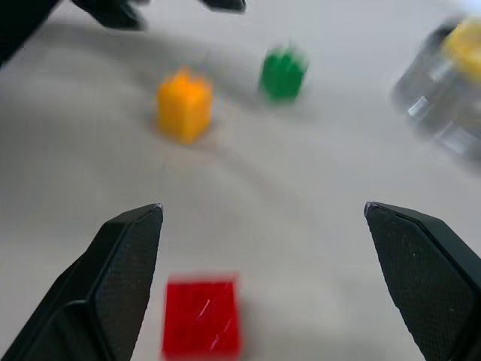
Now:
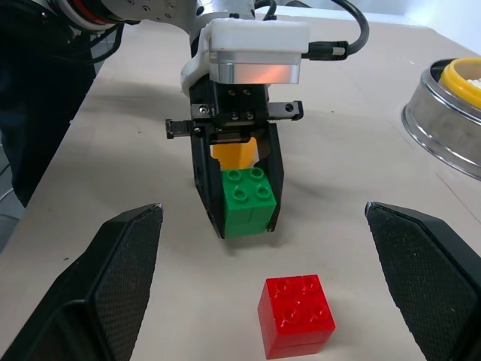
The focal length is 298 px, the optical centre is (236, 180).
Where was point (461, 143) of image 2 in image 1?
[456, 127]
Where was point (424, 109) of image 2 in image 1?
[419, 85]
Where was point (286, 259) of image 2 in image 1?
[225, 253]
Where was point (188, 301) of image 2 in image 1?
hidden
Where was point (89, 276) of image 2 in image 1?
on the gripper
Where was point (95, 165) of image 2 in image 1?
[21, 128]
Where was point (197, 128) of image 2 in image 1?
moved
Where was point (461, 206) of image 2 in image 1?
[446, 200]
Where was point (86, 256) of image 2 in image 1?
on the gripper
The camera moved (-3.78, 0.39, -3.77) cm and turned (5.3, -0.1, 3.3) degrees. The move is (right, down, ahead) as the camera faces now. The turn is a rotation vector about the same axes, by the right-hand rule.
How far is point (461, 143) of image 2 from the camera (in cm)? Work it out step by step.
Match in image 1: (456, 127)
Lens distortion: small
Corrected for the turn = (456, 127) rotated by (-5.3, 0.1, -3.3) degrees = (451, 143)
Shift in x = 451 - 461 = -10 px
Pixels from centre = 451 - 236 = 215 px
Depth = (focal length × move right - pixels from centre × move ahead) / shift = (298 × (-3.78) - 215 × (-3.77)) / (-10) = (-1126.44 - (-810.55)) / (-10) = -315.89 / (-10) = 31.6 cm
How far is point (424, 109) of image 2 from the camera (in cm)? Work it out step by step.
Match in image 1: (419, 85)
Lens distortion: small
Corrected for the turn = (419, 85) rotated by (-5.3, 0.1, -3.3) degrees = (410, 104)
Shift in x = 410 - 424 = -14 px
Pixels from centre = 410 - 236 = 174 px
Depth = (focal length × move right - pixels from centre × move ahead) / shift = (298 × (-3.78) - 174 × (-3.77)) / (-14) = (-1126.44 - (-655.98)) / (-14) = -470.46 / (-14) = 33.6 cm
